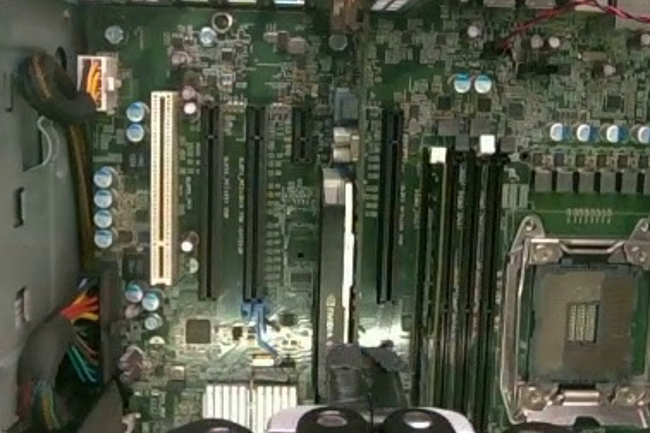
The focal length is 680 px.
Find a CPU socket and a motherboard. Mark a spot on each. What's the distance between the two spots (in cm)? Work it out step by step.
CPU socket: at (582, 332), depth ≈ 32.3 cm
Motherboard: at (456, 186), depth ≈ 31.1 cm
Offset in the image plane ≈ 9.4 cm
Depth offset = 32.3 − 31.1 = 1.2 cm
Distance = √(offset in the image plane² + depth offset²) = √(9.4² + 1.2²) = 9.5 cm
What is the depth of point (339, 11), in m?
0.273
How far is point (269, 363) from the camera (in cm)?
31.9
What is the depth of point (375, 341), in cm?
31.9
